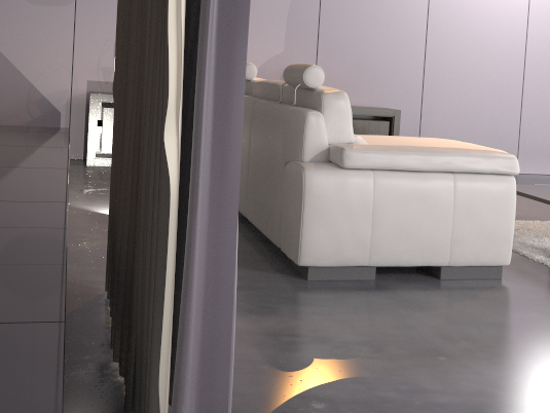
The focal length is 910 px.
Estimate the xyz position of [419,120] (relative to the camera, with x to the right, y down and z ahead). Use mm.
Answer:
(1299, -767, 8071)

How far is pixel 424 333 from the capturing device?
2.97 meters

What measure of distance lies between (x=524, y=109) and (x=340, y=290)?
5.34 metres

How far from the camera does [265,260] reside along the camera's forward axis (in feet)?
13.1

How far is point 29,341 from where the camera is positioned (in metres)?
1.73

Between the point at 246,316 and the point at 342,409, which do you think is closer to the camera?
the point at 342,409

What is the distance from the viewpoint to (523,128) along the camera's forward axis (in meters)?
8.30

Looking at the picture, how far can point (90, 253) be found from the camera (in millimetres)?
3973

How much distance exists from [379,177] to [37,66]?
4.47 m

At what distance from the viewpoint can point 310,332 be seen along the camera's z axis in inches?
116

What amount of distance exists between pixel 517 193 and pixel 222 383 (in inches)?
120

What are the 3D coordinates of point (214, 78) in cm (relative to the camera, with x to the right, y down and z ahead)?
(-13, -27, 189)

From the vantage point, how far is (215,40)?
1881mm

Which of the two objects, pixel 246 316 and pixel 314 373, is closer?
pixel 314 373

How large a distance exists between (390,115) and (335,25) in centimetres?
94

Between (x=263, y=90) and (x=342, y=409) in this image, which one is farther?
(x=263, y=90)

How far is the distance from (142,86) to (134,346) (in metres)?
0.59

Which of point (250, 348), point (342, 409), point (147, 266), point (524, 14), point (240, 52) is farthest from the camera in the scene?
point (524, 14)

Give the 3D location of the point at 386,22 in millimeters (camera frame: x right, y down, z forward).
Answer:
(971, -1620, 7862)

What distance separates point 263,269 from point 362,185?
0.56 m

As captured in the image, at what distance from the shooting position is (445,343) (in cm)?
287

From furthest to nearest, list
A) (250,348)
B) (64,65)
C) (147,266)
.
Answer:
(64,65) > (250,348) > (147,266)

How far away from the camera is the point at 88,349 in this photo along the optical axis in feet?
8.79
